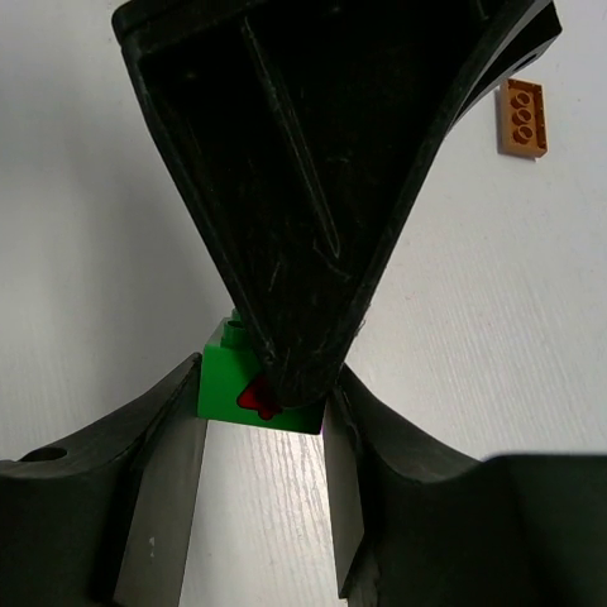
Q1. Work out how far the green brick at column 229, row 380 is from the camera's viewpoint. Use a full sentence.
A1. By my estimate, the green brick at column 229, row 380 is 12.3 centimetres from the camera.

